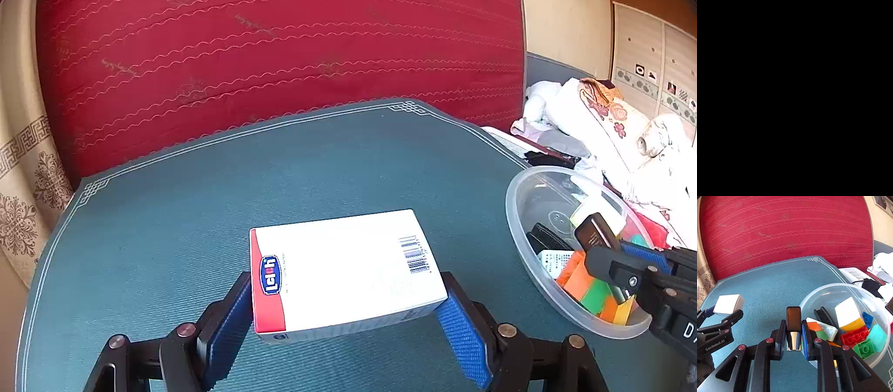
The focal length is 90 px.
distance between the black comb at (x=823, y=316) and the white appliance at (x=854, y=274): 547 mm
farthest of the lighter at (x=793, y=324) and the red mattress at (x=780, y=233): the red mattress
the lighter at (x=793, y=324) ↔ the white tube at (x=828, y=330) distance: 71 mm
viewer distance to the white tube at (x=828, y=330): 139 mm
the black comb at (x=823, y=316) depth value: 191 mm
